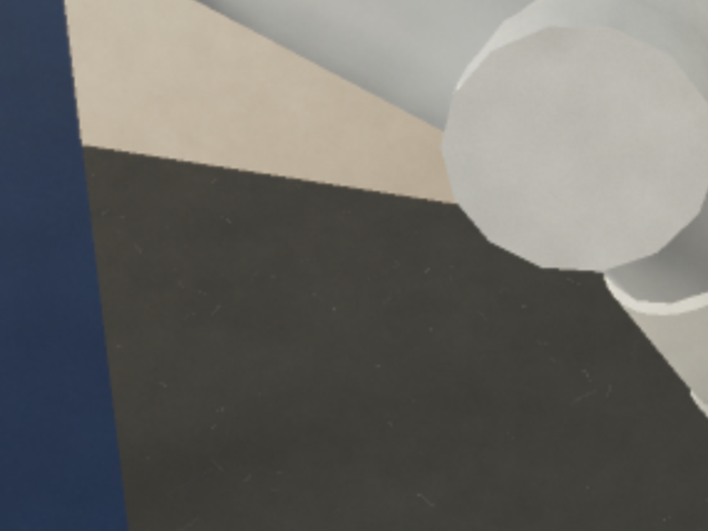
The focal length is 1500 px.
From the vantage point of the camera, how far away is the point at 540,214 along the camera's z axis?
1.514 feet

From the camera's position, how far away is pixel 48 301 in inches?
9.48

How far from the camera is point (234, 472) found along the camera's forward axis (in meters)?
0.838

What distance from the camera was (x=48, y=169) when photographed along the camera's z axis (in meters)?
0.230
